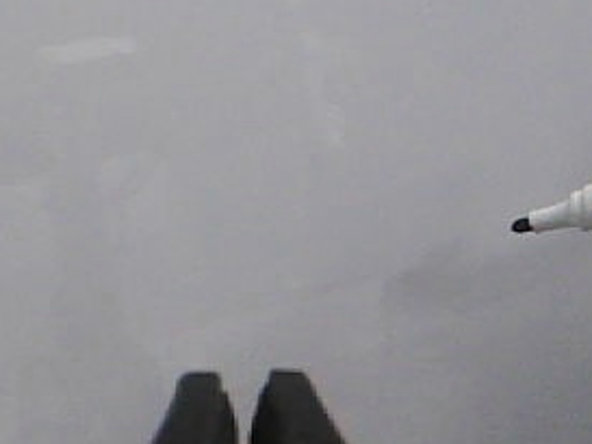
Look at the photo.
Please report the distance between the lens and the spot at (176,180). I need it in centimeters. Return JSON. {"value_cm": 32.3}
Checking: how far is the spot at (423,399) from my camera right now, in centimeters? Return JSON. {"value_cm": 40.6}
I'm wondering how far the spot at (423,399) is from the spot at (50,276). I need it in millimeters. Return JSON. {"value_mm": 162}
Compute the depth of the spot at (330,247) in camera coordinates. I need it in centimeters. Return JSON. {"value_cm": 36.3}
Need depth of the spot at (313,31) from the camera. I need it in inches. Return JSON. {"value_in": 13.2}
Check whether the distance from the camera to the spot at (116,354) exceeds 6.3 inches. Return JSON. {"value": true}
